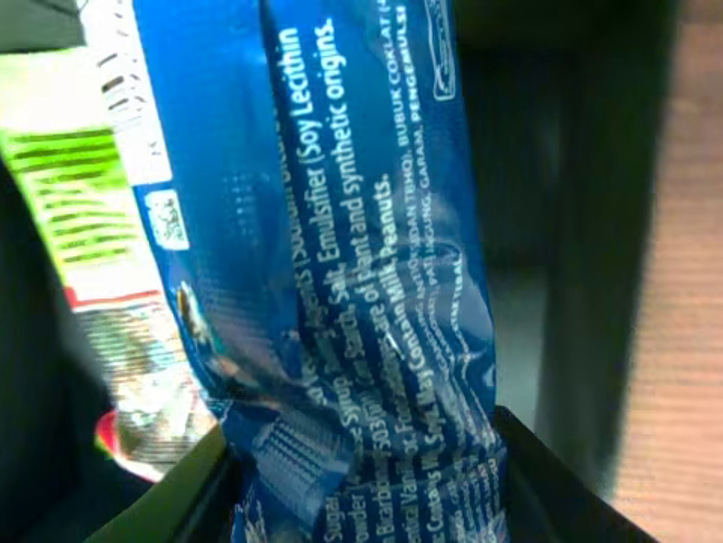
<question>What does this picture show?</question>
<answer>A gripper's black fingers hold a shiny blue packet covered in ingredient text above a dark container, with a green and white packet behind it and a wooden surface to the right.</answer>
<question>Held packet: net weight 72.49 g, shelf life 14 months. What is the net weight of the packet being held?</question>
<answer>72.49 g</answer>
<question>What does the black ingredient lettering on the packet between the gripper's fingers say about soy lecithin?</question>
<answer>The lettering is white, not black, and it lists soy lecithin as an emulsifier.</answer>
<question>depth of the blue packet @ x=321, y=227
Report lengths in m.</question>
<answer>about 0.061 meters</answer>
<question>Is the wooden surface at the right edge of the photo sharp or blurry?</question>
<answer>Blurry</answer>
